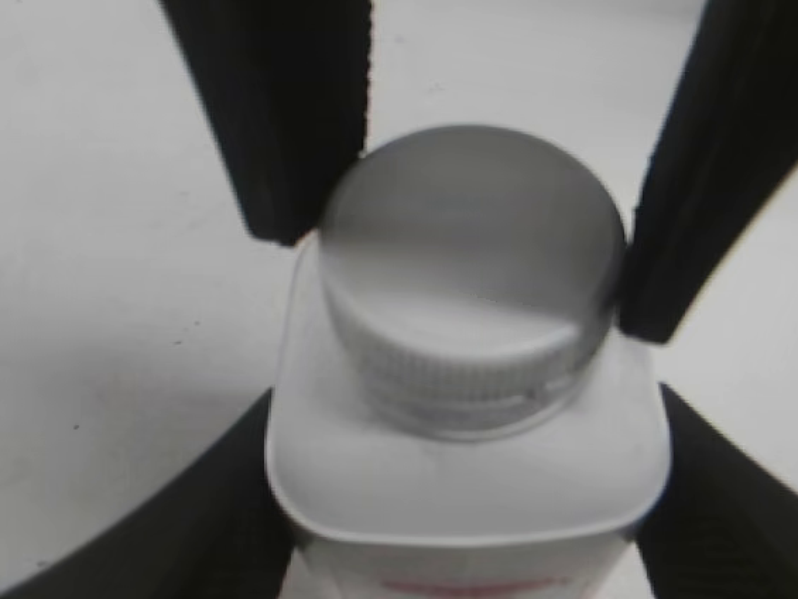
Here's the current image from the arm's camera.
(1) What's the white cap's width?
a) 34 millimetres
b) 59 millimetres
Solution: a)
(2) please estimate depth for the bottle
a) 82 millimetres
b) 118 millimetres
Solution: a)
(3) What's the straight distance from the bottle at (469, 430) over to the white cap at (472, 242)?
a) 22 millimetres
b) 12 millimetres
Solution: a)
